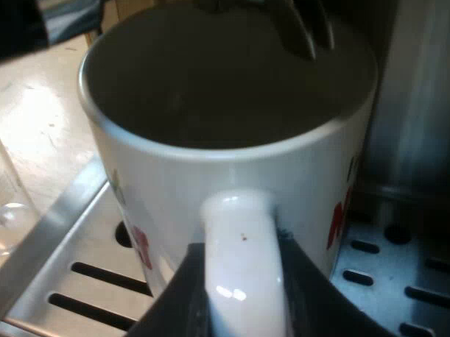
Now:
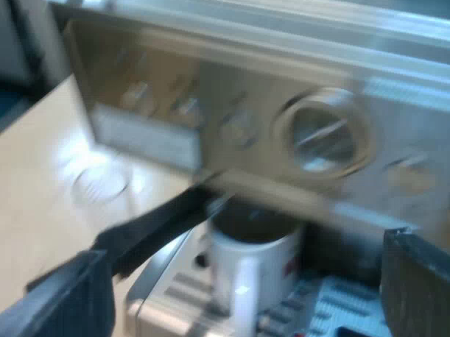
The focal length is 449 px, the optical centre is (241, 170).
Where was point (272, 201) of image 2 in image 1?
out of view
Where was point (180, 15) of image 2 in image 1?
out of view
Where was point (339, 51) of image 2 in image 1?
out of view
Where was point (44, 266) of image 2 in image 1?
out of view
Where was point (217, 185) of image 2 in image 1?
out of view
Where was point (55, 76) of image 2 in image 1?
hidden
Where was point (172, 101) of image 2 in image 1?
out of view
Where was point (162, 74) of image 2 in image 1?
out of view
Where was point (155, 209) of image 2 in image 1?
out of view
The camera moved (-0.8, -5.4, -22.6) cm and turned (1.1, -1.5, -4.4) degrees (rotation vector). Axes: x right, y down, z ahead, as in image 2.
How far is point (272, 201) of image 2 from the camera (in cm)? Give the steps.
In image 1: out of view, so can't triangulate
Estimated depth ~ 25.4 cm
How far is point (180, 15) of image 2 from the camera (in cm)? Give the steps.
In image 1: out of view, so can't triangulate
Estimated depth ~ 20.7 cm
